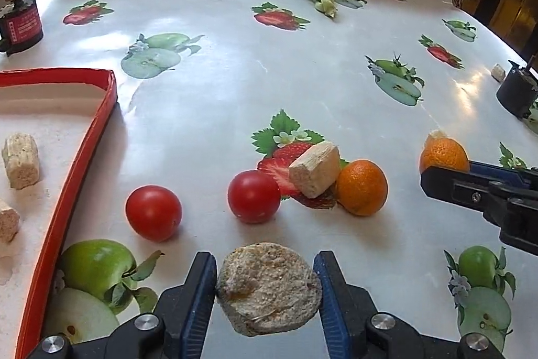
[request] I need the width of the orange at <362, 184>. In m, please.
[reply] Probably around 0.036 m.
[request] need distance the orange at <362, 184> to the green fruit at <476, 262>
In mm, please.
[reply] It's about 119 mm.
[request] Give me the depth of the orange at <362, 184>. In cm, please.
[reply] Maybe 19.7 cm.
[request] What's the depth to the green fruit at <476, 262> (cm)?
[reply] The depth is 20.4 cm.
